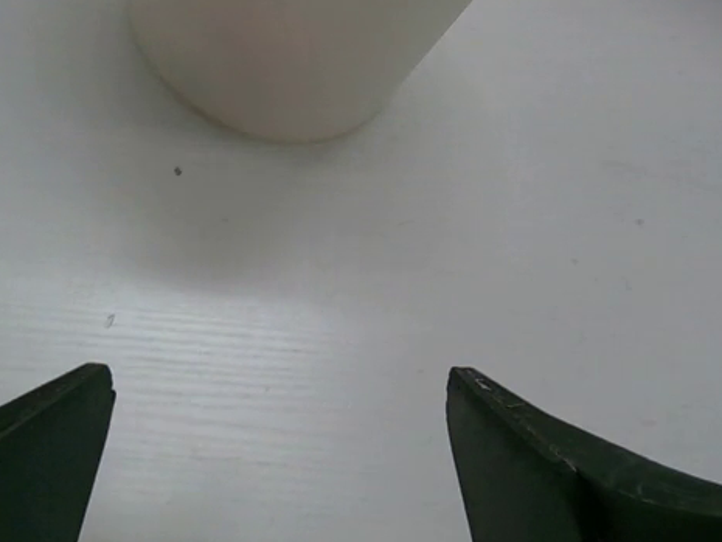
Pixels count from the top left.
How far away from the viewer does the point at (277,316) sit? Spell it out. Twenty-nine centimetres.
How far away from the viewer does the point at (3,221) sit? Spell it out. Twenty-five centimetres.
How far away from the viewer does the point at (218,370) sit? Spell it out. Twenty-seven centimetres.
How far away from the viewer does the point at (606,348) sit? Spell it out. Thirty-six centimetres.
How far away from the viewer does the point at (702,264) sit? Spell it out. Forty-three centimetres.
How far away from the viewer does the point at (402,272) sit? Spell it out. Thirty-three centimetres.
